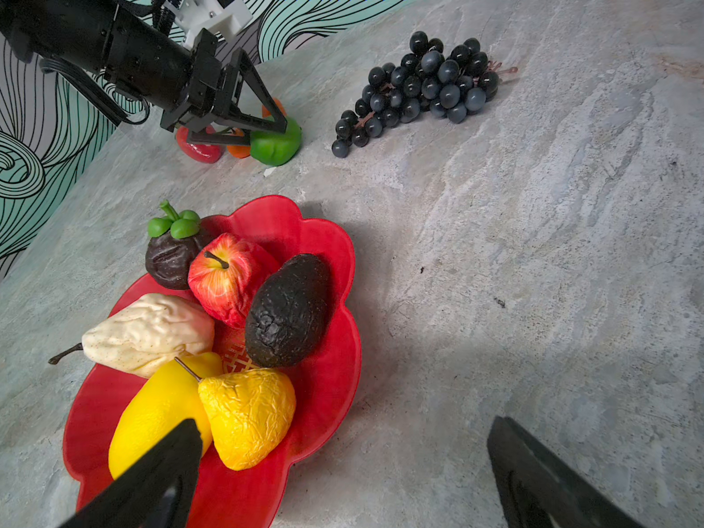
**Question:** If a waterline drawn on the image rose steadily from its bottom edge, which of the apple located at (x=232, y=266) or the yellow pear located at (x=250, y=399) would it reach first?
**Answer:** the yellow pear

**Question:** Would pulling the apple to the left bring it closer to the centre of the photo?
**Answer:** no

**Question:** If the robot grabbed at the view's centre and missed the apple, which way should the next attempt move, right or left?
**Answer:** left

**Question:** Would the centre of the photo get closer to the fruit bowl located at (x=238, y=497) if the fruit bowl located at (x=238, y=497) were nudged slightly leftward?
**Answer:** no

